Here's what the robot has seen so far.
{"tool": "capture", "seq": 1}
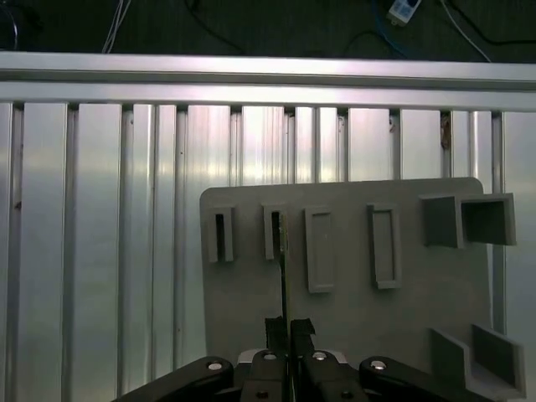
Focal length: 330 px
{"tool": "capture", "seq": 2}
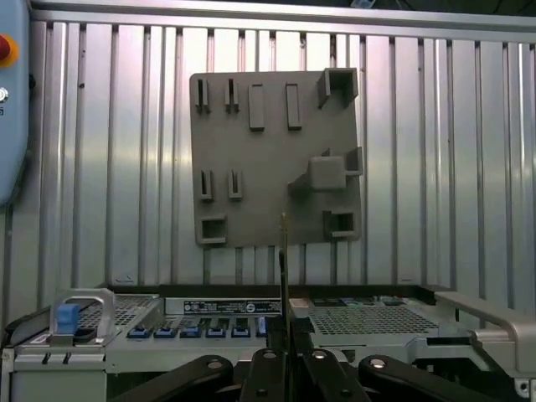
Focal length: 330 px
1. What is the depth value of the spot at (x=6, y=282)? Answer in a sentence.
I'd say 0.392 m.
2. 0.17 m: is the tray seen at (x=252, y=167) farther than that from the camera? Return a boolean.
True
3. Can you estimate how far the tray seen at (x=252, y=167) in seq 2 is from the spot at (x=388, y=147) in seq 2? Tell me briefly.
Best guess: 0.179 m.
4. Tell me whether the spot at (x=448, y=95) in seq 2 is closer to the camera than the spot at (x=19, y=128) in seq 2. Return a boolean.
False
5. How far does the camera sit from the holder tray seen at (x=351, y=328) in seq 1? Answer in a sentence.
It's about 0.234 m away.
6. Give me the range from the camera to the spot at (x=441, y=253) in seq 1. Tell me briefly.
0.239 m or so.
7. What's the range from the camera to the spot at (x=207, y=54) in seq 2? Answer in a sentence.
The camera is 0.421 m from the spot at (x=207, y=54) in seq 2.
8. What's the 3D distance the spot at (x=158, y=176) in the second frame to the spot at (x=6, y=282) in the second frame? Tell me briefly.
Around 0.220 m.
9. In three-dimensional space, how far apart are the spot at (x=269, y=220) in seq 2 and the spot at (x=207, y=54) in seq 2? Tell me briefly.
About 0.226 m, straight-line.
